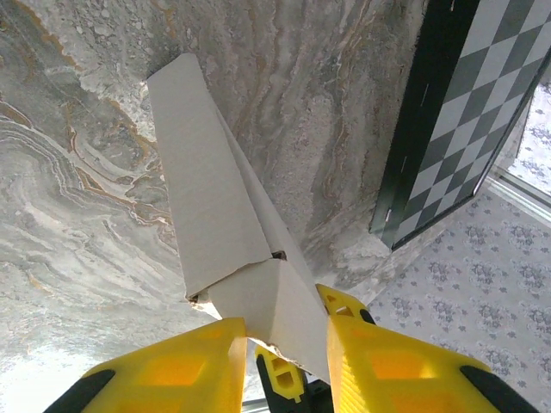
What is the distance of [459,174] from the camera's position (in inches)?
16.30

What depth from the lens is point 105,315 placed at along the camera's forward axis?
270 millimetres

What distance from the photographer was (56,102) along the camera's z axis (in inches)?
6.29

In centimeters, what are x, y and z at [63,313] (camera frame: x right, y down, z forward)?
(-15.8, 7.8, 24.4)

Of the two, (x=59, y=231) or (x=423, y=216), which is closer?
(x=59, y=231)

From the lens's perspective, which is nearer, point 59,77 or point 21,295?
point 59,77

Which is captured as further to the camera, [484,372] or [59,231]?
[59,231]

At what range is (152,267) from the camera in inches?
10.51

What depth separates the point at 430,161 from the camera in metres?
0.344

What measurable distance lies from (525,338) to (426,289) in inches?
7.66

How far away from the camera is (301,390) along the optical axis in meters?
0.224

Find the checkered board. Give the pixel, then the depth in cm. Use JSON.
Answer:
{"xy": [465, 112], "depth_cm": 32.1}

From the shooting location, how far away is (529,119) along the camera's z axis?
1.834ft

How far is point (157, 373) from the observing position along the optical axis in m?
0.068

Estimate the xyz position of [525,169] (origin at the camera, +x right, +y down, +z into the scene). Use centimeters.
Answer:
(50.0, -7.6, 68.0)

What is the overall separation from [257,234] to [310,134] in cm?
18.0

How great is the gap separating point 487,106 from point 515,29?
79 mm

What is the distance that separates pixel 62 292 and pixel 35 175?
0.098m
